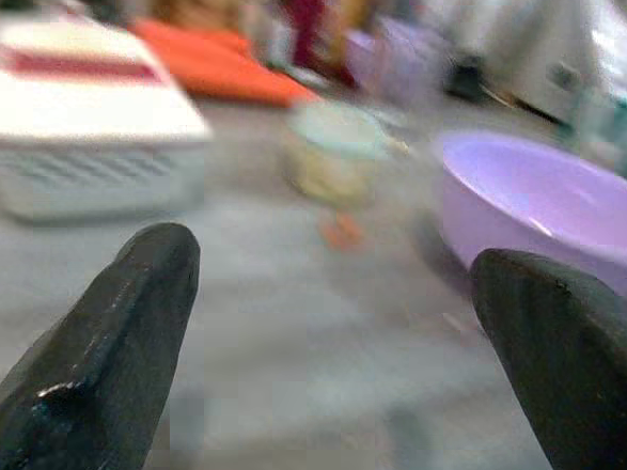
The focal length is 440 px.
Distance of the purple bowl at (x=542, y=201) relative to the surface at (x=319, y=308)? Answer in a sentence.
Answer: The segment joining the surface at (x=319, y=308) and the purple bowl at (x=542, y=201) has a length of 0.187m.
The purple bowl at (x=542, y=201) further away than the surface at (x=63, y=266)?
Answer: Yes
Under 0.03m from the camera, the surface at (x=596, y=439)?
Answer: No
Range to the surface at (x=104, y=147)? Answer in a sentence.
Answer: From the viewpoint of this photo, the surface at (x=104, y=147) is 0.207m away.
